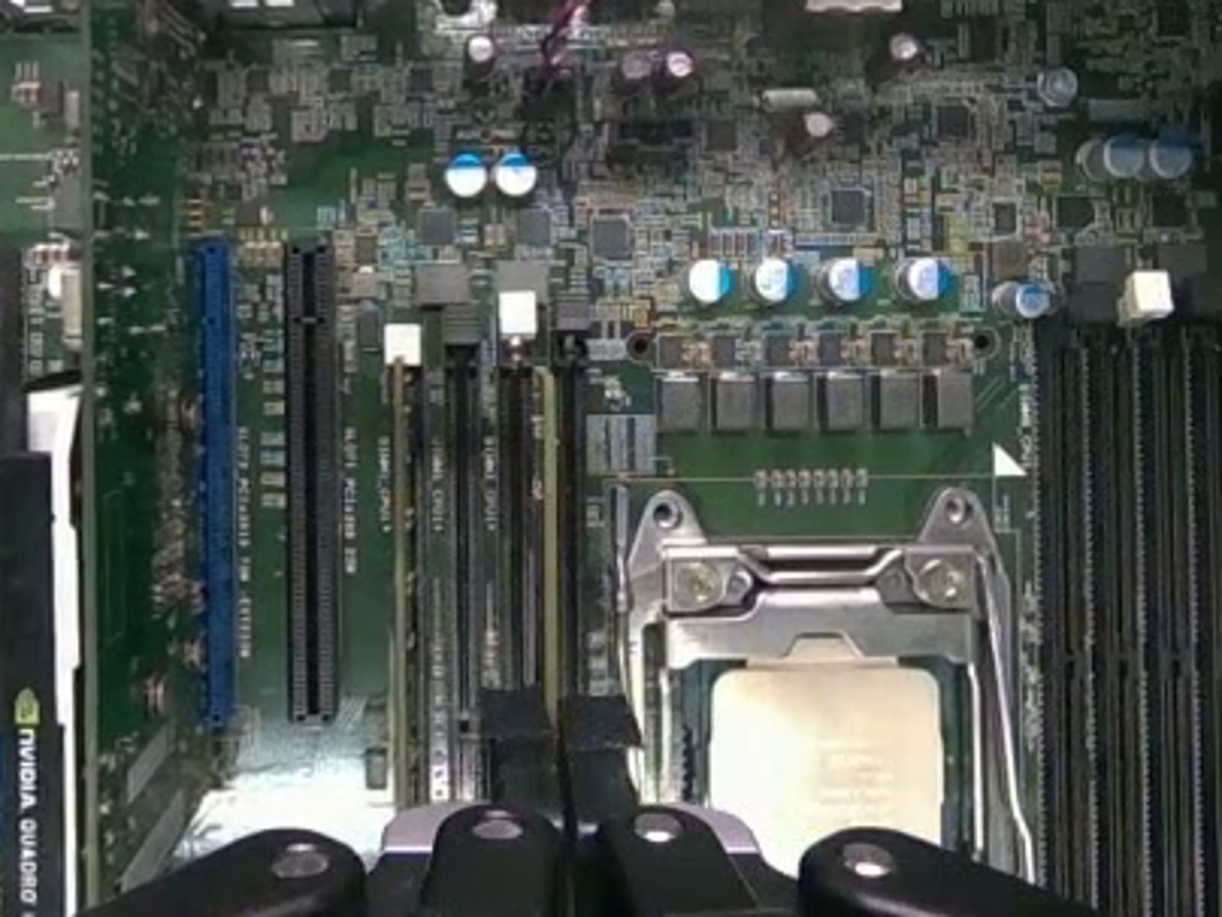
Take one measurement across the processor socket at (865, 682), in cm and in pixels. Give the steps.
Physical span ≈ 7.4 cm
Edge pixels: (624, 682), (1014, 682)
Apparent span = 1014 − 624 = 390 px
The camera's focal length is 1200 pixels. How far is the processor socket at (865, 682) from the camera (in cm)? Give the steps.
Distance from the camera = focal length × physical span / apparent span = 1200 × 7.4 / 390 = 22.8 cm
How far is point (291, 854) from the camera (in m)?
0.108
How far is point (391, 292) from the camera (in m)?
0.232
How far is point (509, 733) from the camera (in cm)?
14.5
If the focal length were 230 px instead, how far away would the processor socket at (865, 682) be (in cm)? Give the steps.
Distance from the camera = focal length × physical span / apparent span = 230 × 7.4 / 390 = 4.4 cm
